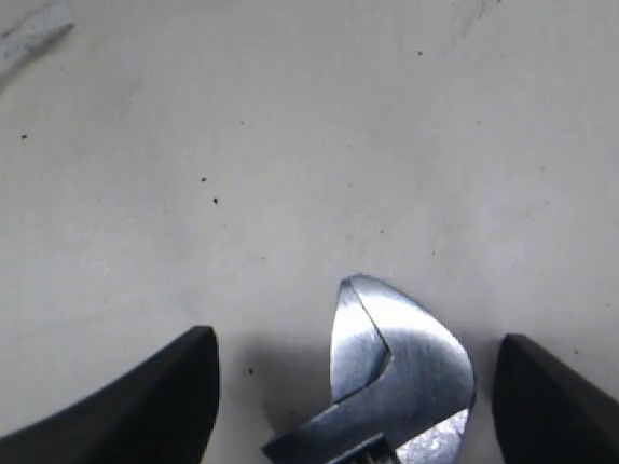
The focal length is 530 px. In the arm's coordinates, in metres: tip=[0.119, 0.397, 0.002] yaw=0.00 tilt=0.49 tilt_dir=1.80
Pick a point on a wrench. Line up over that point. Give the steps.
Wrench: at (401, 405)
Spot straight below the gripper: (350, 385)
Error right in the image ~ 0.012 m
Error up in the image ~ -0.003 m
Image right, in the arm's axes = (cos(yaw), sin(yaw)) = (cos(0.00), sin(0.00)) = (1.000, 0.000)
Image up, in the arm's axes = (-sin(yaw), cos(yaw)) = (0.000, 1.000)
Move = error right * image right + error up * image up = 0.012 * (1.000, 0.000) + (-0.003) * (0.000, 1.000) = (0.012, -0.003) m
Target = tip + move = (0.119, 0.397) + (0.012, -0.003) = (0.131, 0.394) m
Distance to move = sqrt(0.012**2 + (-0.003)**2) = 0.012 m
Already lined up (within 0.02 m)? 0.012 < 0.02, so yes
